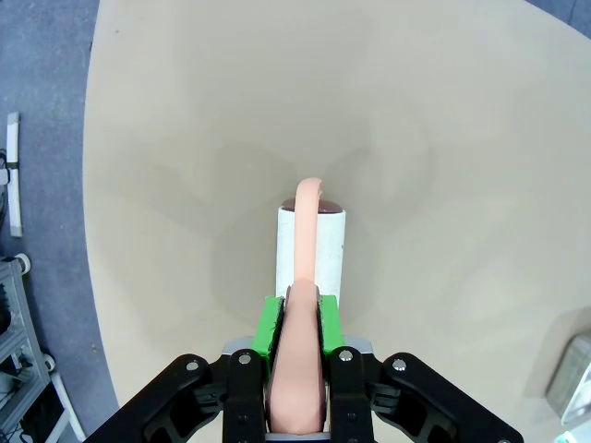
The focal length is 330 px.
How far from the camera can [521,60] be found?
0.759ft

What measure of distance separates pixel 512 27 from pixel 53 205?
140.4cm

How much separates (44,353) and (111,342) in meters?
1.448

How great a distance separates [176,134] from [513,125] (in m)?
0.281

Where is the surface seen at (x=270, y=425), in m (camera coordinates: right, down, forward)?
(-0.008, 0.064, 0.095)

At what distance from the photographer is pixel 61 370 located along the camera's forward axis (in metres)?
1.207

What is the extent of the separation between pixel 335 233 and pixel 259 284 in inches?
3.41

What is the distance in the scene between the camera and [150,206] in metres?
0.234

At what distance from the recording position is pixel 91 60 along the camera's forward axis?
0.675 feet

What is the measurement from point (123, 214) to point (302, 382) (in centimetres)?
19.5

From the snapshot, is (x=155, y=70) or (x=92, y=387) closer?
(x=155, y=70)

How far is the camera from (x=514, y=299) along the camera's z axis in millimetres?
282

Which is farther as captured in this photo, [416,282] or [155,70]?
[416,282]

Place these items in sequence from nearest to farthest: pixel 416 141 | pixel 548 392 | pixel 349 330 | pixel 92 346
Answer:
pixel 416 141
pixel 349 330
pixel 548 392
pixel 92 346

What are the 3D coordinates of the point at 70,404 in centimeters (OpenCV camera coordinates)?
(-112.4, 89.5, 124.6)

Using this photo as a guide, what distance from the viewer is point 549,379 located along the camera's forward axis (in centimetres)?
32.1

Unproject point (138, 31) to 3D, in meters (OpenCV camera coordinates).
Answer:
(-0.119, -0.148, 0.205)

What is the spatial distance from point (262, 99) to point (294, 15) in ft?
0.229

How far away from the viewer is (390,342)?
27.6 centimetres

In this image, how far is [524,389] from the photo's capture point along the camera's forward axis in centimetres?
31.7

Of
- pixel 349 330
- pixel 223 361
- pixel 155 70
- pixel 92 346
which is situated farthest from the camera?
pixel 92 346

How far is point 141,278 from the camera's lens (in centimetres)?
24.5
